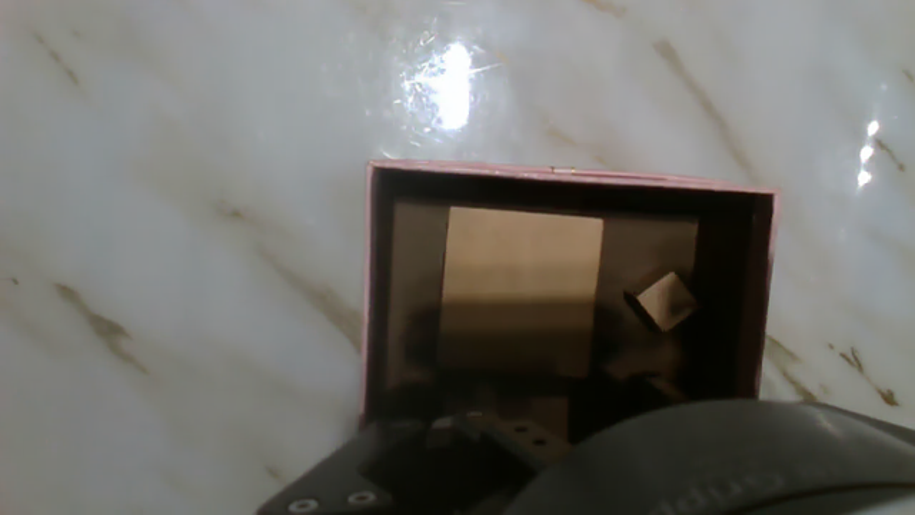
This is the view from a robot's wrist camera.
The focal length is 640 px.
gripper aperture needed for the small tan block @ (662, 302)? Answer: ~0.025 meters
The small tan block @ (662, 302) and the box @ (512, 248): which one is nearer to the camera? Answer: the box
